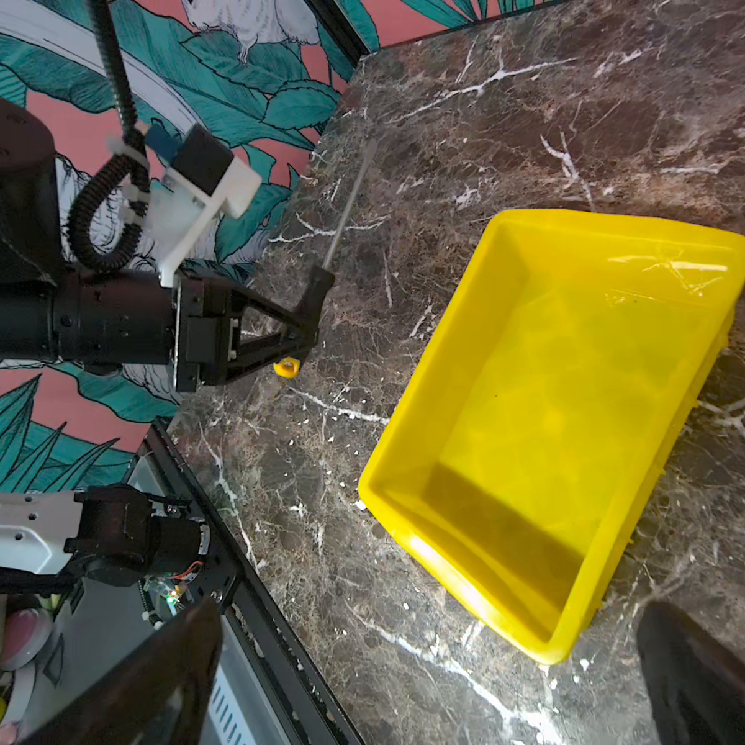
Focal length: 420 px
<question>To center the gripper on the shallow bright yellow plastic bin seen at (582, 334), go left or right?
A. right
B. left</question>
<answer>A</answer>
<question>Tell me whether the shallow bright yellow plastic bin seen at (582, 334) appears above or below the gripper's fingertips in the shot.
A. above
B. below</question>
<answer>A</answer>
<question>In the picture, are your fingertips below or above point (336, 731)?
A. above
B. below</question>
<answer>A</answer>
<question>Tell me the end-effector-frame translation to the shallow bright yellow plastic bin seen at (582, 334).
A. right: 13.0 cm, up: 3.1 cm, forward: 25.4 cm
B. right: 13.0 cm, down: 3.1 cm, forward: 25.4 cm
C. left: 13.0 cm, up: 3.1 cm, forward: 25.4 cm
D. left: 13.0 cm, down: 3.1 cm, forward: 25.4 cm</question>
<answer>B</answer>
